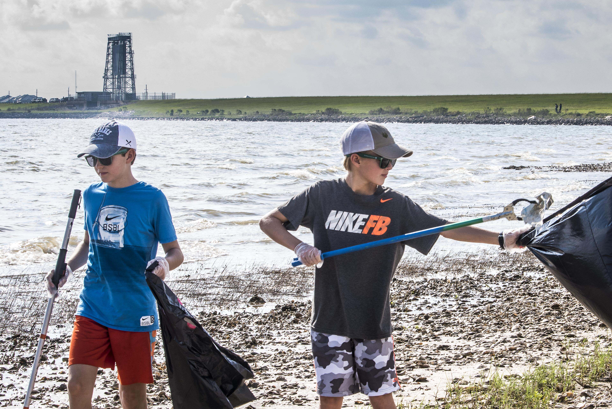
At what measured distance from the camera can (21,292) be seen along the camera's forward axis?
10942mm

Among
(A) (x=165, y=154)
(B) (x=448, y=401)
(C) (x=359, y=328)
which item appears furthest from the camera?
(A) (x=165, y=154)

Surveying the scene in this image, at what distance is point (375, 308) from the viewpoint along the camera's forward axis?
3.72m

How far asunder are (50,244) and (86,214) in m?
11.9

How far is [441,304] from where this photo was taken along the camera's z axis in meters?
9.64

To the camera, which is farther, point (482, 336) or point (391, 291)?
point (391, 291)

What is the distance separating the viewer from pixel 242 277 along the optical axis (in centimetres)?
1186

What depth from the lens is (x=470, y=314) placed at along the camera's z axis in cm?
904

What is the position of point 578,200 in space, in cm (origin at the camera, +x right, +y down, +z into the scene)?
(141, -2, 383)

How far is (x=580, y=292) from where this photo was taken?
3.71m

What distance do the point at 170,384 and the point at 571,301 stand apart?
6.57 m

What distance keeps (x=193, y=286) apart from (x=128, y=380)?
24.1 ft

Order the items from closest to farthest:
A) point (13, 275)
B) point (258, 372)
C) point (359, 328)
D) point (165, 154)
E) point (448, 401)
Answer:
point (359, 328), point (448, 401), point (258, 372), point (13, 275), point (165, 154)

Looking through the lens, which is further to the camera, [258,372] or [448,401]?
[258,372]

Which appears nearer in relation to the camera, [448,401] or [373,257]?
[373,257]

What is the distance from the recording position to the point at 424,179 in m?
30.6

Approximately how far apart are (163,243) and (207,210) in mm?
17141

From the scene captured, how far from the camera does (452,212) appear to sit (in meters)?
19.9

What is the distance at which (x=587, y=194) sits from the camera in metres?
3.78

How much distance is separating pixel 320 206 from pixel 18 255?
1186 cm

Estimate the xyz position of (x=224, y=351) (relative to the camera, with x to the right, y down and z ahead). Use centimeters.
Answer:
(-42, 76, 402)

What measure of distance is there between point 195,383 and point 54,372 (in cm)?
375

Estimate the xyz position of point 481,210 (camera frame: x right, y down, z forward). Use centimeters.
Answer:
(462, 15, 1986)
